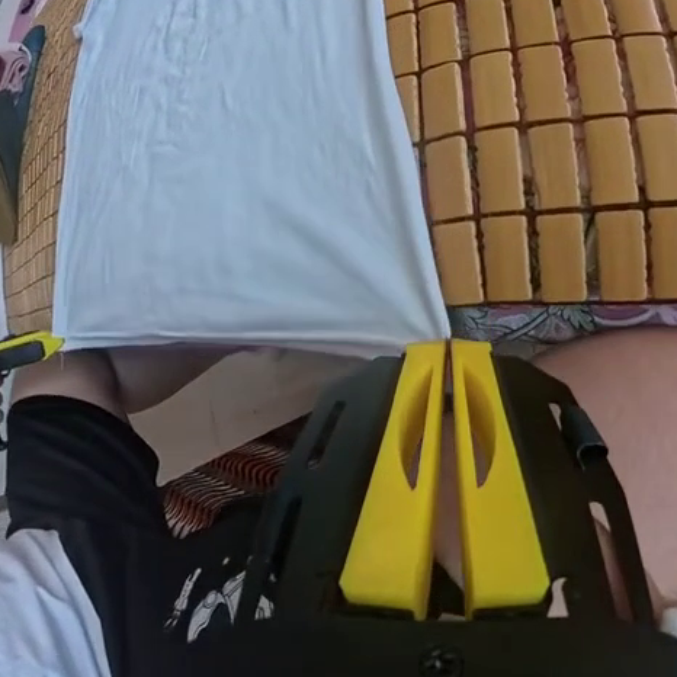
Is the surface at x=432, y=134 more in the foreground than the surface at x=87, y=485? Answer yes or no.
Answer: Yes
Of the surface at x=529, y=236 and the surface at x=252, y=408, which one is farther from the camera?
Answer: surface at x=252, y=408
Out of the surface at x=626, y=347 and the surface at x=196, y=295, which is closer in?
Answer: surface at x=626, y=347
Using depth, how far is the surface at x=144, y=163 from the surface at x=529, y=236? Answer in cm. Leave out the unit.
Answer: 29.9
